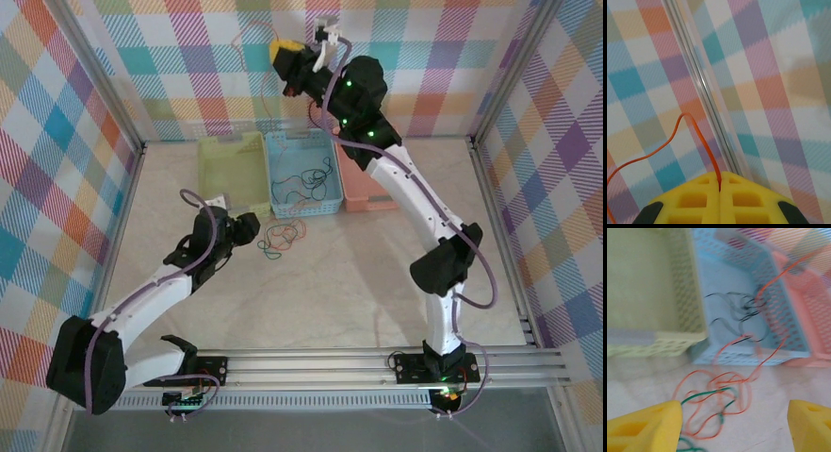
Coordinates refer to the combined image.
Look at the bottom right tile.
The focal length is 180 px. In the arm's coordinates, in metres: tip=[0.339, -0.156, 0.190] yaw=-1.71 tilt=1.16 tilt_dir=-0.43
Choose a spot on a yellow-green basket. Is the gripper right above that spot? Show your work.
Yellow-green basket: pixel (638, 279)
Going straight down, the gripper lands at: (651, 443)
Gap right in the image ≈ -0.081 m
Gap up in the image ≈ 0.229 m
Image right, in the arm's axes = (cos(yaw), sin(yaw)) = (cos(-1.71), sin(-1.71)) = (-0.139, -0.990)
Image up, in the arm's axes = (-sin(yaw), cos(yaw)) = (0.990, -0.139)
Move = gap right × image right + gap up × image up = -0.081 × (-0.139, -0.990) + 0.229 × (0.990, -0.139) = (0.238, 0.048) m
New position = tip + move = (0.339, -0.156) + (0.238, 0.048) = (0.577, -0.108) m
Length of the move = √(0.238² + 0.048²) = 0.243 m
Lined up (within 0.02 m)? 0.243 ≥ 0.02, so no
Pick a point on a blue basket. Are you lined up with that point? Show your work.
Blue basket: pixel (722, 274)
Going straight down, the gripper lands at: (651, 443)
Gap right in the image ≈ 0.071 m
Gap up in the image ≈ 0.350 m
Image right, in the arm's axes = (cos(yaw), sin(yaw)) = (cos(-1.71), sin(-1.71)) = (-0.139, -0.990)
Image up, in the arm's axes = (-sin(yaw), cos(yaw)) = (0.990, -0.139)
Move = gap right × image right + gap up × image up = 0.071 × (-0.139, -0.990) + 0.350 × (0.990, -0.139) = (0.337, -0.119) m
New position = tip + move = (0.339, -0.156) + (0.337, -0.119) = (0.676, -0.275) m
Length of the move = √(0.337² + (-0.119)²) = 0.357 m
Lined up (within 0.02 m)? 0.357 ≥ 0.02, so no
